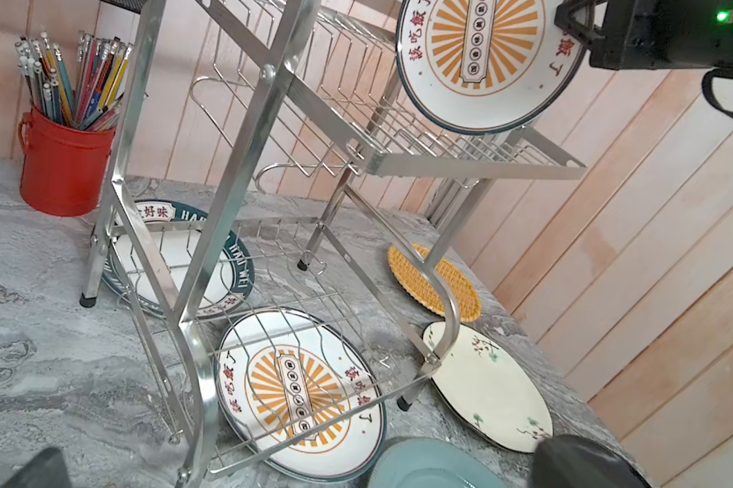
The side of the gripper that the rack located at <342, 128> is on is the right.
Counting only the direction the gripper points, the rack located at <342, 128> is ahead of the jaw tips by 0.159 meters.
